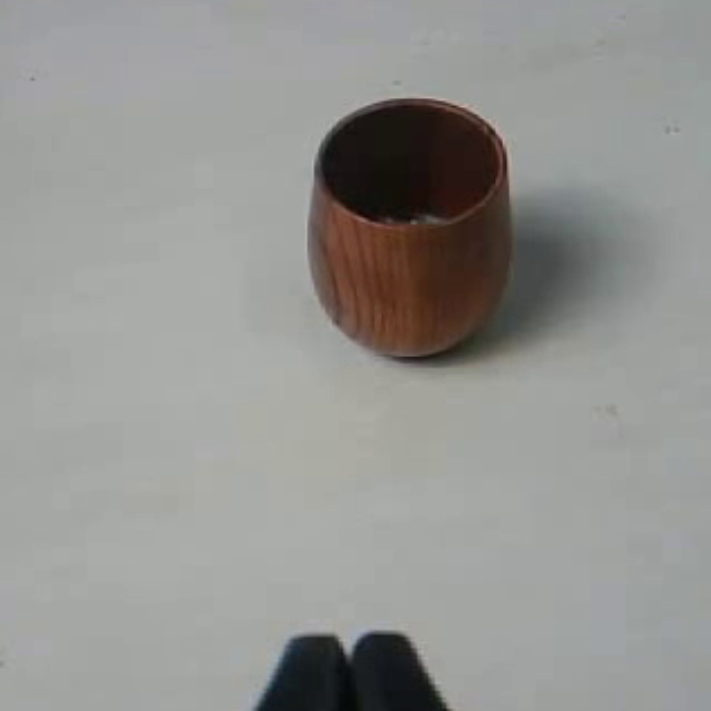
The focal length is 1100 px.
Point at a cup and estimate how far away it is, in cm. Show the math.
Pixel: (391, 200)
Edge pixels: (409, 99), (409, 355)
Size in pixels = 355 - 99 = 256 px
Real size ~ 9.1 cm
Depth = focal length * real size / size in pixels = 1100 * 9.1 / 256 = 39.1 cm
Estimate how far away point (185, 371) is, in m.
0.427
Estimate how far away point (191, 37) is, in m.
0.542
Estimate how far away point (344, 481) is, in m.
0.398
